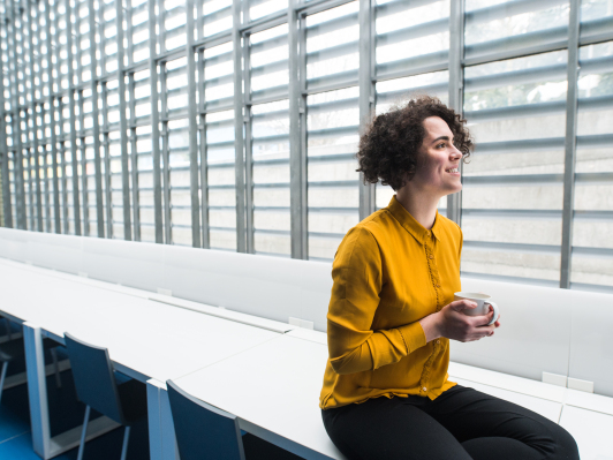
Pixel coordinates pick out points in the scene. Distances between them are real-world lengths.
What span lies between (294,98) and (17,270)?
376 cm

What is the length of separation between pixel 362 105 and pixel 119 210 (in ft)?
16.1

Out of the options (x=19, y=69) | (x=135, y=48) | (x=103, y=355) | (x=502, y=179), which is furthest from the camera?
(x=19, y=69)

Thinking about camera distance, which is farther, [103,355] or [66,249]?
[66,249]

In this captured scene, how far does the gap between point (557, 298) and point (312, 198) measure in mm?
2818

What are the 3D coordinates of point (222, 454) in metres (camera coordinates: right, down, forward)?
(-0.25, 0.67, 1.21)

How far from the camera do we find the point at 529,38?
3.05m

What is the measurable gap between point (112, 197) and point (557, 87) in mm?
6544

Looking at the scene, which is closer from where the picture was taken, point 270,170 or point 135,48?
point 270,170

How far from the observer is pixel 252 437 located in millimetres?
1945

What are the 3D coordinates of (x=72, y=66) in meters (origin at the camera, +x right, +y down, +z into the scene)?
(-4.18, -2.92, 7.33)

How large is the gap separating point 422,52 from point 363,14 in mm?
670

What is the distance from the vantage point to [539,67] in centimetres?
304

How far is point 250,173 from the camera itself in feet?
16.4

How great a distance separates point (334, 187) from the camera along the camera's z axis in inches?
168

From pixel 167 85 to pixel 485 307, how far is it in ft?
18.9

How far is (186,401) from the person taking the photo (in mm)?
1245

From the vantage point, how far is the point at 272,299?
3.10 metres

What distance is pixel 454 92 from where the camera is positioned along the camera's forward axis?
10.7ft

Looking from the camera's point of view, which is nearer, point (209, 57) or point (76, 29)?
point (209, 57)

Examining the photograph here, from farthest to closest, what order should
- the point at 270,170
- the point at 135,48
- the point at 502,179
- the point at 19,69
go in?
the point at 19,69 → the point at 135,48 → the point at 270,170 → the point at 502,179

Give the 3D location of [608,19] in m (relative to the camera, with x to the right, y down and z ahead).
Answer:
(2.11, -1.47, 2.77)

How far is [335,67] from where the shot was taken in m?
4.15
